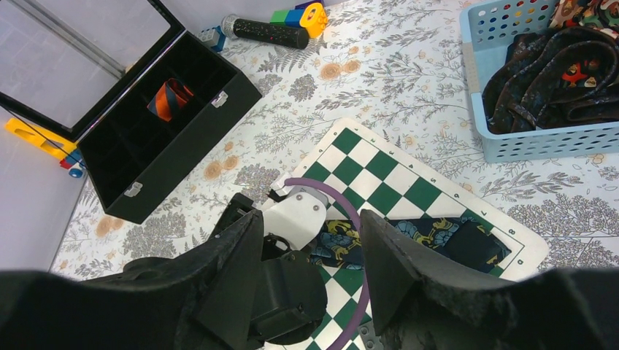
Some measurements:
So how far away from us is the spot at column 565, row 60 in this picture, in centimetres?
Roughly 37.9 centimetres from the viewpoint.
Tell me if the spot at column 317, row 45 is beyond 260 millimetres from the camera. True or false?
true
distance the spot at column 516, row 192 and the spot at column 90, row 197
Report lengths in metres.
I'd say 0.822 metres.
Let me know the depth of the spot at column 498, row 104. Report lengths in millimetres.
It's 363 millimetres away.
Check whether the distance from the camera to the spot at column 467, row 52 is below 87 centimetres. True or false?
true
